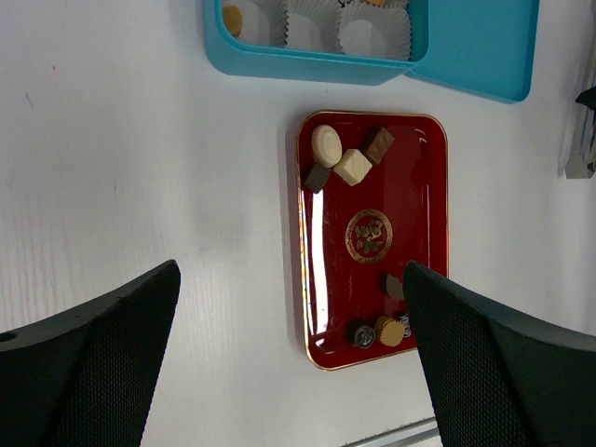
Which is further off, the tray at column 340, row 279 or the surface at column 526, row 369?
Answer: The more distant is the tray at column 340, row 279.
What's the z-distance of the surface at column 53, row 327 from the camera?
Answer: The depth is 8.2 centimeters.
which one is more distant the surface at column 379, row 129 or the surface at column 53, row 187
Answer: It would be the surface at column 379, row 129.
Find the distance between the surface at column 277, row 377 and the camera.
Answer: About 34.3 centimeters.
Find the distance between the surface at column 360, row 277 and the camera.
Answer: 36.6 centimeters, roughly.
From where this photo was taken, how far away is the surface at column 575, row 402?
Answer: 6.0 centimeters or so.
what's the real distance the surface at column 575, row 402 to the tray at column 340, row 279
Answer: 29.9 centimeters or so.
